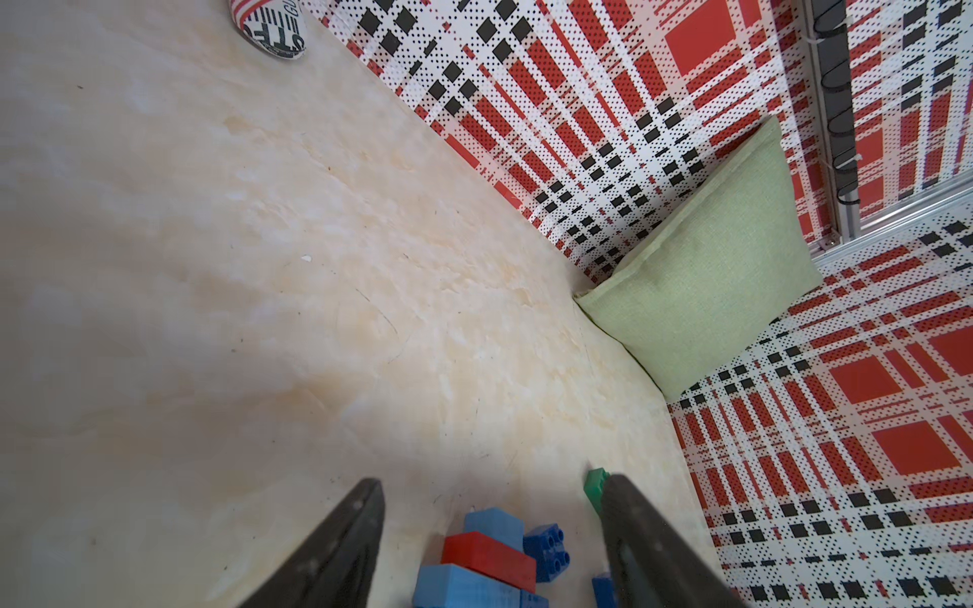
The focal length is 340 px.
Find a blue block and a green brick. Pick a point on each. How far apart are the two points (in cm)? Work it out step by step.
Blue block: at (451, 585), depth ~ 19.8 cm
Green brick: at (593, 478), depth ~ 40.2 cm
Gap across the image ~ 14.9 cm
Depth gap = 40.2 - 19.8 = 20.4 cm
Straight-line distance = sqrt(gap across the image**2 + depth gap**2) = sqrt(14.9**2 + 20.4**2) = 25.3 cm
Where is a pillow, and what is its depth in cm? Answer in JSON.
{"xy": [721, 269], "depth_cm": 57.8}
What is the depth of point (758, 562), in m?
0.638
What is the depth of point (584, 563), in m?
0.339
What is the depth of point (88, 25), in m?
0.212
